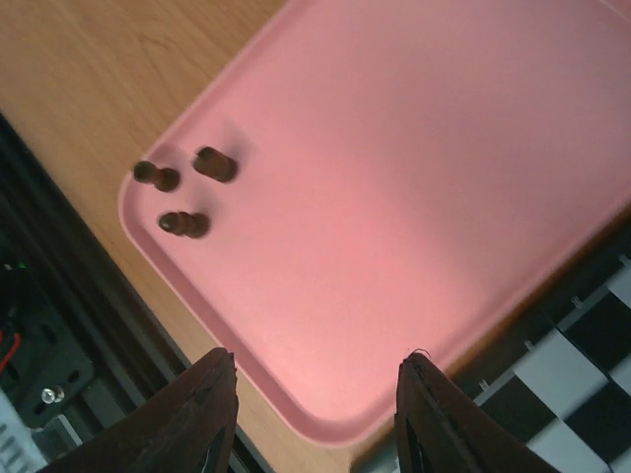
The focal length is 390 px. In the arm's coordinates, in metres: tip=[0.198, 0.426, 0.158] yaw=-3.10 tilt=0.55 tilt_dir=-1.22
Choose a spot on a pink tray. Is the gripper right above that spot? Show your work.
Pink tray: pixel (432, 150)
Going straight down, the gripper lands at: (363, 309)
Error right in the image ≈ 0.041 m
Error up in the image ≈ 0.095 m
Image right, in the arm's axes = (cos(yaw), sin(yaw)) = (cos(-3.10), sin(-3.10)) = (-0.999, -0.042)
Image up, in the arm's axes = (-sin(yaw), cos(yaw)) = (0.042, -0.999)
Move = error right × image right + error up × image up = 0.041 × (-0.999, -0.042) + 0.095 × (0.042, -0.999) = (-0.037, -0.097) m
Target = tip + move = (0.198, 0.426) + (-0.037, -0.097) = (0.161, 0.329) m
Length of the move = √((-0.037)² + (-0.097)²) = 0.104 m
Lined up (within 0.02 m)? 0.104 ≥ 0.02, so no
